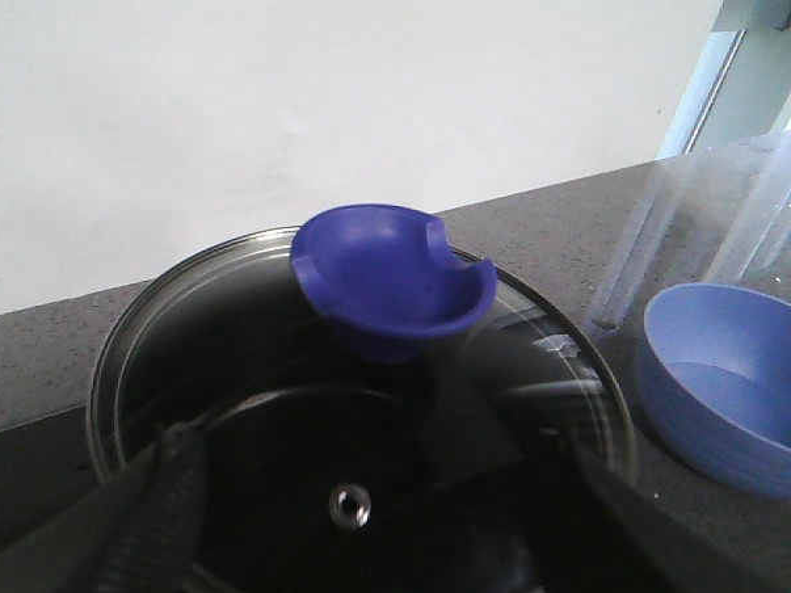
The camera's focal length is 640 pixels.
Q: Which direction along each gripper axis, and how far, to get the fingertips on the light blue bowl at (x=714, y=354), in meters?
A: right by 0.233 m; down by 0.122 m; forward by 0.293 m
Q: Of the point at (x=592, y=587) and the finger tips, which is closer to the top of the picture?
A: the finger tips
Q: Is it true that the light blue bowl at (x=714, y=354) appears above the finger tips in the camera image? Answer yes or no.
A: yes
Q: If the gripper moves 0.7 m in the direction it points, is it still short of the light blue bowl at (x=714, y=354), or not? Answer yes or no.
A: no
